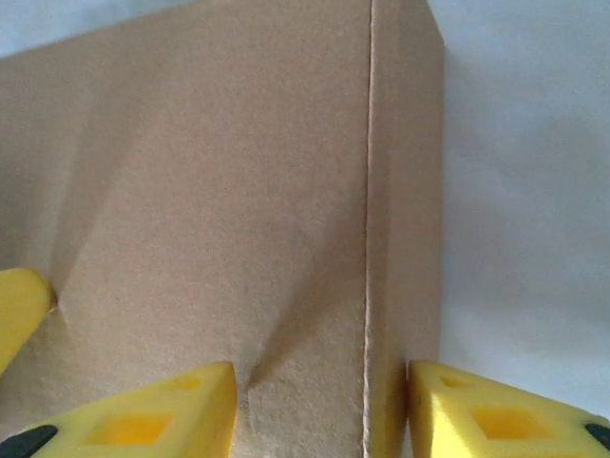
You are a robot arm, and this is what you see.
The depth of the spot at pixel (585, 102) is 10.4 cm.
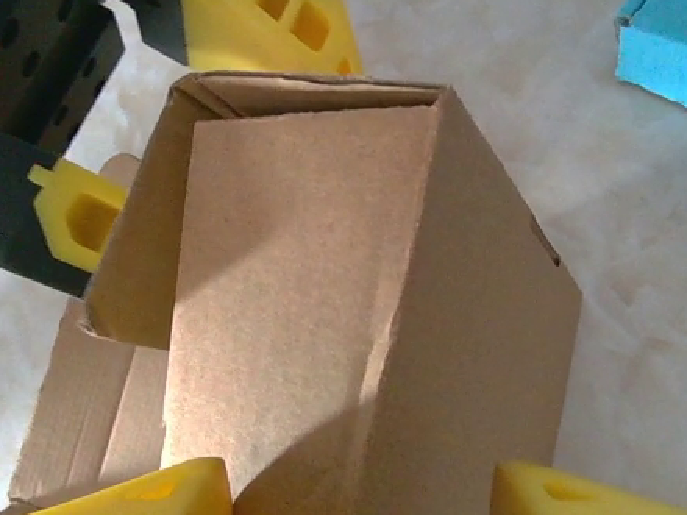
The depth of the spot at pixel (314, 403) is 8.7 cm.
